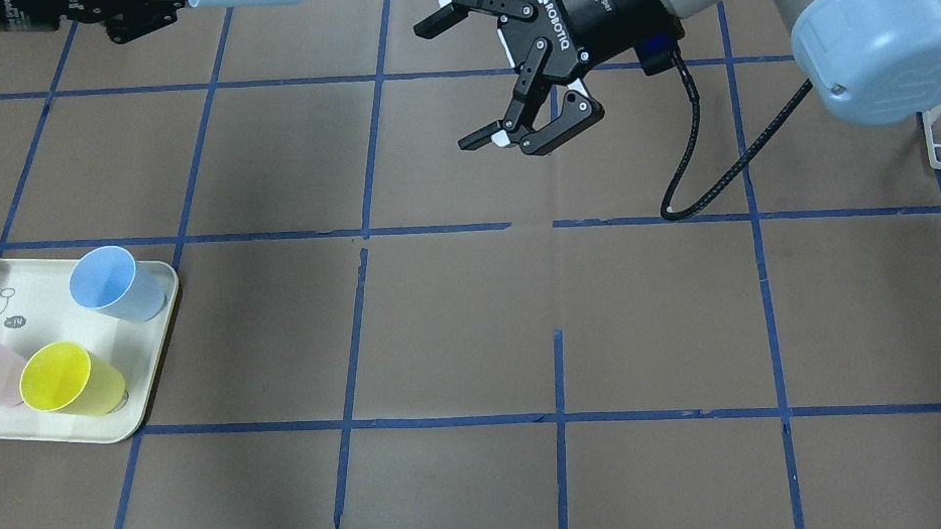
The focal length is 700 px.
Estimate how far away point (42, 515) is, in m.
0.771
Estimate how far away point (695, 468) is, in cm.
75.5
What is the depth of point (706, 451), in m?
0.765
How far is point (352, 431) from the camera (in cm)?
79.0
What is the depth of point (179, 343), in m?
0.843
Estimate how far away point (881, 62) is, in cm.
32.6
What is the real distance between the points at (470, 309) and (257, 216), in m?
0.311
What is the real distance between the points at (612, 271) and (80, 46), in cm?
85.7
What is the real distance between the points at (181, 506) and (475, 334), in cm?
36.9
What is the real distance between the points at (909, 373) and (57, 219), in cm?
107.3
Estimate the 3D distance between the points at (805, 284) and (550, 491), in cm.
38.1
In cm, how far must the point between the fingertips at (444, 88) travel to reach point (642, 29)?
15.7
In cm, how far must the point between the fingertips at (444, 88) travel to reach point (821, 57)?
27.5
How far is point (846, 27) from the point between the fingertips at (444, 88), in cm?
28.8
